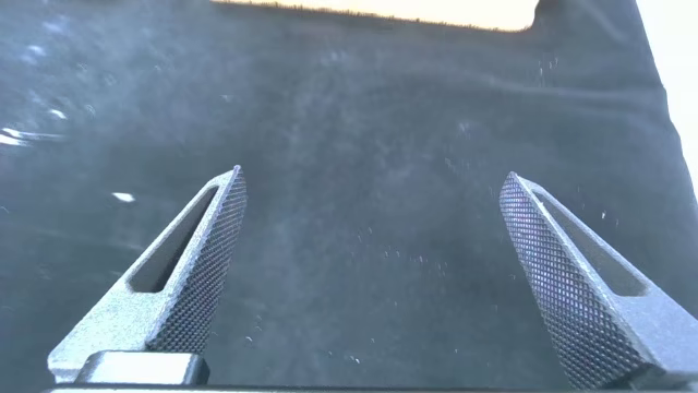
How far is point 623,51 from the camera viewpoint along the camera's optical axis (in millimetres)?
375

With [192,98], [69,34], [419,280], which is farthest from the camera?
[69,34]

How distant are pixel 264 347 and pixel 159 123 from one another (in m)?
0.238

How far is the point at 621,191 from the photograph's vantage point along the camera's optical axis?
1.002ft

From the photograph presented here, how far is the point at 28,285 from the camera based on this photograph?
0.280 metres

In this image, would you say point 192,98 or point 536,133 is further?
point 192,98

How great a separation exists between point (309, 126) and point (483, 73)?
0.189 meters

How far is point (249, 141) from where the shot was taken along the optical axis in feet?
1.103

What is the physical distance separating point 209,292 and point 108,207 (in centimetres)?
27.3

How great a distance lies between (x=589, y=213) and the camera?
0.976ft

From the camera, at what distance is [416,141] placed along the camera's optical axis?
33.2 centimetres

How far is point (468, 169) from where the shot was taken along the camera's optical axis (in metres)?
0.318

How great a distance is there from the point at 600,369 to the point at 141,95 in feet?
1.368

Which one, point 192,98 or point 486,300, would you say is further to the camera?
point 192,98

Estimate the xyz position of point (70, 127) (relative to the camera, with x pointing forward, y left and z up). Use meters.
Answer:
(0.347, 0.273, 0.072)

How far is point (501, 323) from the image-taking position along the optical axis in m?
0.261

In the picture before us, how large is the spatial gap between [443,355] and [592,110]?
10.92 inches

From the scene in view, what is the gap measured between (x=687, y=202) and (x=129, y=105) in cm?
52.5

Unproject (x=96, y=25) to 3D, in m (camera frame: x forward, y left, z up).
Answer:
(0.408, 0.291, 0.203)

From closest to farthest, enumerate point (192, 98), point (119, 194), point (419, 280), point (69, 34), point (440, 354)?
point (440, 354), point (419, 280), point (119, 194), point (192, 98), point (69, 34)

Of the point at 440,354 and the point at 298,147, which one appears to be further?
the point at 298,147

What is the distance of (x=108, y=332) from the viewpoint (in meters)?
0.072

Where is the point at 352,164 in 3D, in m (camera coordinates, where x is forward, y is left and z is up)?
(0.323, -0.006, 0.033)
